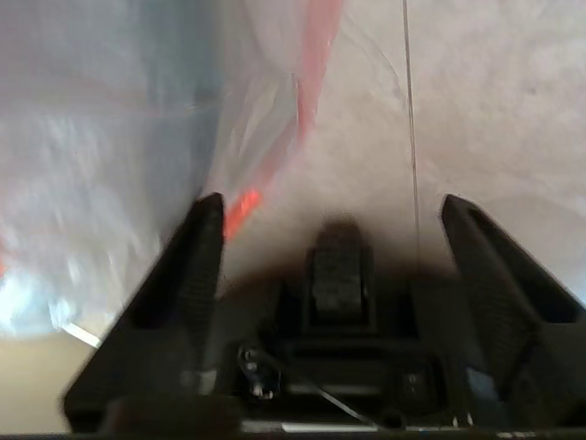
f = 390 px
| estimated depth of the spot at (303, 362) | 37.5 cm |
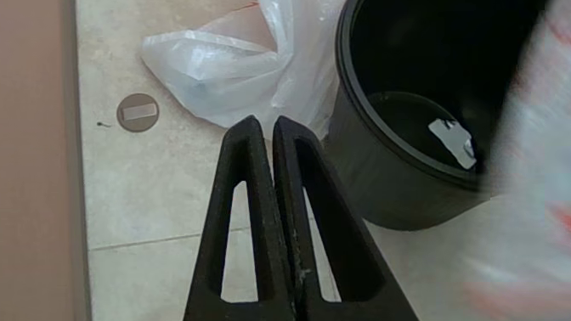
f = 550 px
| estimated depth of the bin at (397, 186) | 52.4 cm |
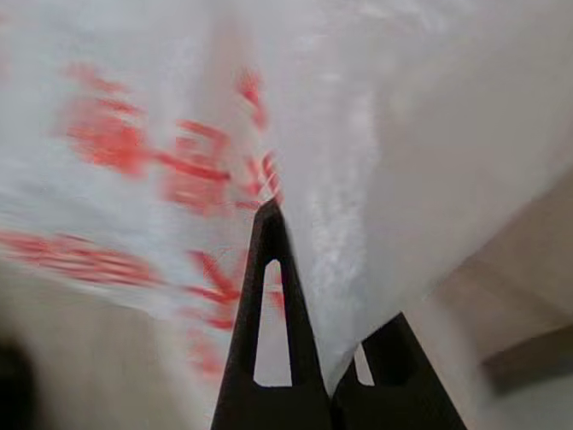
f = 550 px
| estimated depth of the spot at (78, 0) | 25.7 cm |
